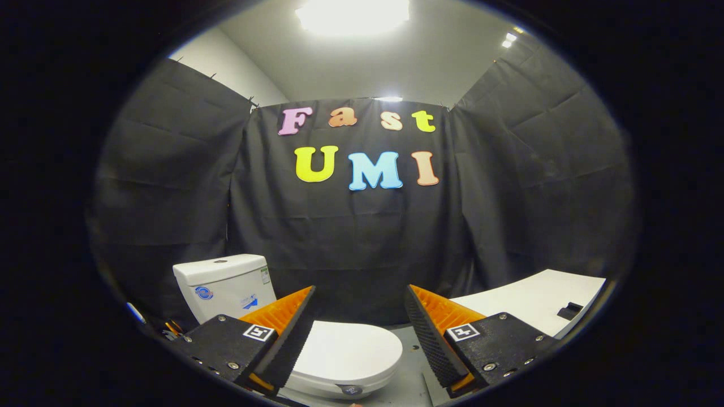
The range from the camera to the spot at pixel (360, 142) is 50 in.
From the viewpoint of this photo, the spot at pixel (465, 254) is 42 in away.
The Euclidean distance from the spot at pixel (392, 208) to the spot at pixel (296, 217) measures 24 in.
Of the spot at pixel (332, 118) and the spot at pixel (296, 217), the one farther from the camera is the spot at pixel (332, 118).
